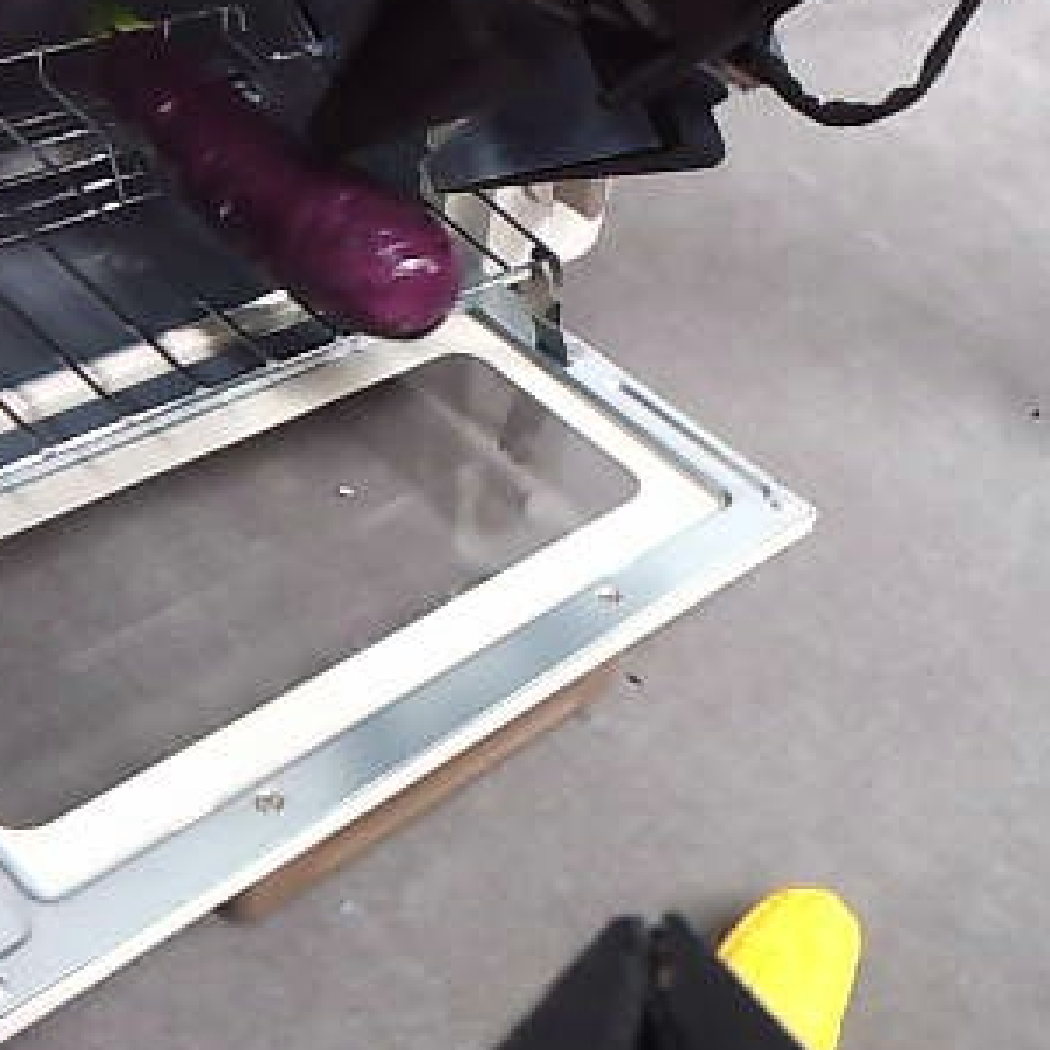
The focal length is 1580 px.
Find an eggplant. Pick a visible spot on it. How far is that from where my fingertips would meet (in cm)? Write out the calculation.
Where the fingertips would meet: at (658, 1031), depth ≈ 12.3 cm
Eggplant: at (344, 243), depth ≈ 42.8 cm
Forward = object depth - fingertip depth = 42.8 - 12.3 = 30.5 cm
Right of the fingertips ≈ -8.2 cm
Down from the fingertips ≈ -13.9 cm
Straight-line distance = sqrt(forward^2 + right^2 + down^2) = sqrt(30.5^2 + (-8.2)^2 + (-13.9)^2) = 34.5 cm
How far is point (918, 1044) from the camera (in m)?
0.433
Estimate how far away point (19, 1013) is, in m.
0.333
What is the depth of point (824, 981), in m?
0.399
